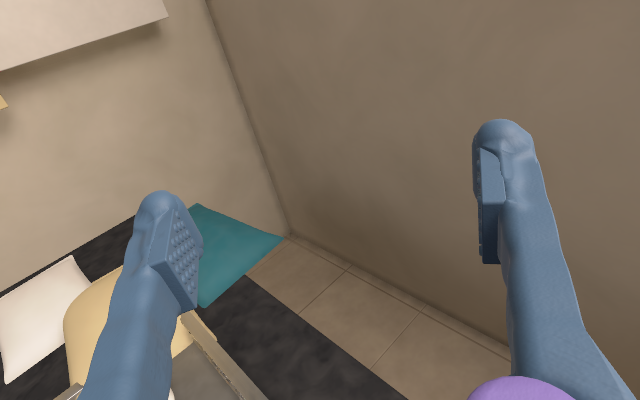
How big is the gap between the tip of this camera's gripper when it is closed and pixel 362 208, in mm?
1479

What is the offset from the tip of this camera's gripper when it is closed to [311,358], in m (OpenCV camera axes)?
(-0.018, 0.303, 0.572)

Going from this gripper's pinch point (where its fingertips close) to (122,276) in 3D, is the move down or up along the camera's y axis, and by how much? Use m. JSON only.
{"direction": "down", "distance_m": 0.025}

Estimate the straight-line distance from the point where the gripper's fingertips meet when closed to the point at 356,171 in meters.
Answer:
1.369

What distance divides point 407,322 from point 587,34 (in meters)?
1.214

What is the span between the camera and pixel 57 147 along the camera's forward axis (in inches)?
55.53

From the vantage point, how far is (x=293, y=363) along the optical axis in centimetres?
70.8

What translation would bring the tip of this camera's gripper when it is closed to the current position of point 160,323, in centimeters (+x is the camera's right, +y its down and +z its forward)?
(-4.4, 3.7, -3.6)

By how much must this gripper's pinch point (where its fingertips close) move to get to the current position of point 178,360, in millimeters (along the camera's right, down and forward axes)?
(-293, 334, 635)

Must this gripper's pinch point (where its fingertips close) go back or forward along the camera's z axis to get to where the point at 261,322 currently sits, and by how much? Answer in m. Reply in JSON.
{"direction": "forward", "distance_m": 0.674}

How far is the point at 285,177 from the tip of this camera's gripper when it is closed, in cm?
185.1

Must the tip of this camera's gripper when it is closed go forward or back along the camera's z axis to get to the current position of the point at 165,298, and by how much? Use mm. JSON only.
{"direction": "back", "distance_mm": 29}

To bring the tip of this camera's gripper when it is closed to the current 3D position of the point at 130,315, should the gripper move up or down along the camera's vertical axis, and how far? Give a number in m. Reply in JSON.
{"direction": "down", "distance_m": 0.032}

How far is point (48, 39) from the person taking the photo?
1.215 m

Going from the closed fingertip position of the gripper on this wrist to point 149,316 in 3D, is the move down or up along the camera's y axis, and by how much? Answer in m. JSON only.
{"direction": "down", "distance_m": 0.033}

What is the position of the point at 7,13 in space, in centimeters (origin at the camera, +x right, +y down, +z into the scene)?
(-94.8, -56.6, 113.5)

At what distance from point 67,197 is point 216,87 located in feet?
2.565

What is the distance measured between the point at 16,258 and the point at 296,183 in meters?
1.185

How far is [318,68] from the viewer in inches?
52.32

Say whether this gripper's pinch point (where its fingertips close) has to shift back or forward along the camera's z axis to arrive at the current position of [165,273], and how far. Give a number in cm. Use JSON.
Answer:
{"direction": "back", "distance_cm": 2.8}
